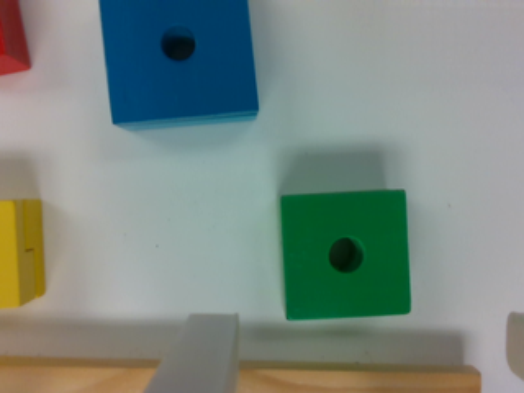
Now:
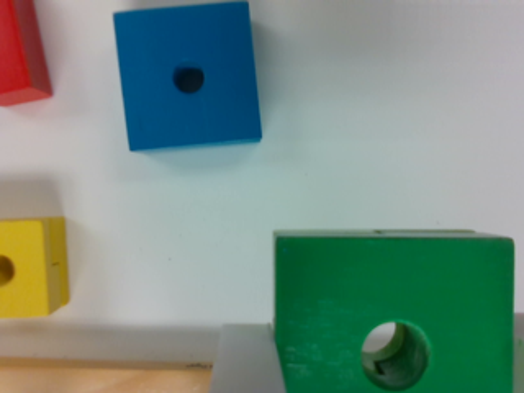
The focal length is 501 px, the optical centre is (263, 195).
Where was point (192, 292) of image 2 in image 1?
[180, 283]
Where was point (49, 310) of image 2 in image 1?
[21, 301]
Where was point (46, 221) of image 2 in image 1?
[19, 203]
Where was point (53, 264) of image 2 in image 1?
[26, 250]
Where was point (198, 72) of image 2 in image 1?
[190, 41]
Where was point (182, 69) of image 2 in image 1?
[172, 37]
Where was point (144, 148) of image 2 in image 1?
[129, 120]
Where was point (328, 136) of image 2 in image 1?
[329, 114]
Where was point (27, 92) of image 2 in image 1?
[1, 61]
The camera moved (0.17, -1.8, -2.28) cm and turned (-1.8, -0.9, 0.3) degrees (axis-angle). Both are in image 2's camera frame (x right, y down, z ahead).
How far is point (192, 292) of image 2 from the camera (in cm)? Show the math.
Match in image 1: (180, 283)
Lens distortion: small
Without the rotation = (180, 283) rotated by (1.8, 0.9, -0.3) degrees = (189, 267)
Disparity in y = 267 − 292 = -25 px
Pixels from centre = 267 − 195 = 72 px
Depth = (focal length × move down − pixels from centre × move ahead) ÷ disparity = (501 × (-1.8) − 72 × (-2.28)) ÷ (-25) = (-901.8 − (-164.16)) ÷ (-25) = -737.64 ÷ (-25) = 29.5 cm
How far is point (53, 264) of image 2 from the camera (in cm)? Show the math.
Match in image 1: (26, 250)
Lens distortion: small
Without the rotation = (26, 250) rotated by (1.8, 0.9, -0.3) degrees = (36, 235)
Disparity in y = 235 − 264 = -29 px
Pixels from centre = 235 − 195 = 40 px
Depth = (focal length × move down − pixels from centre × move ahead) ÷ disparity = (501 × (-1.8) − 40 × (-2.28)) ÷ (-29) = (-901.8 − (-91.2)) ÷ (-29) = -810.6 ÷ (-29) = 28.0 cm
